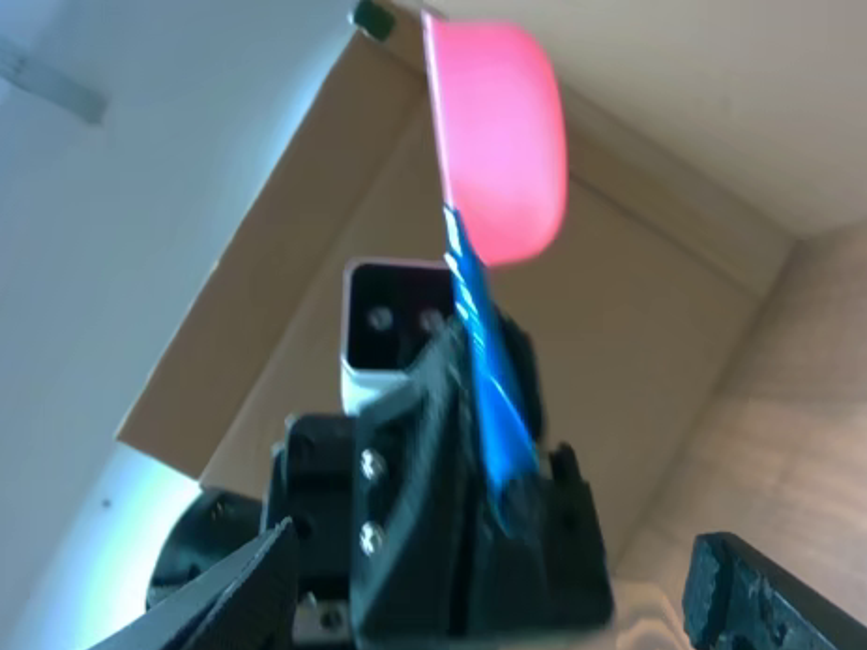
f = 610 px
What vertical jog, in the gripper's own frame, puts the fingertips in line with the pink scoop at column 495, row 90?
up 6.4 centimeters

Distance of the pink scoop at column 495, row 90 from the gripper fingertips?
approx. 11.0 centimeters

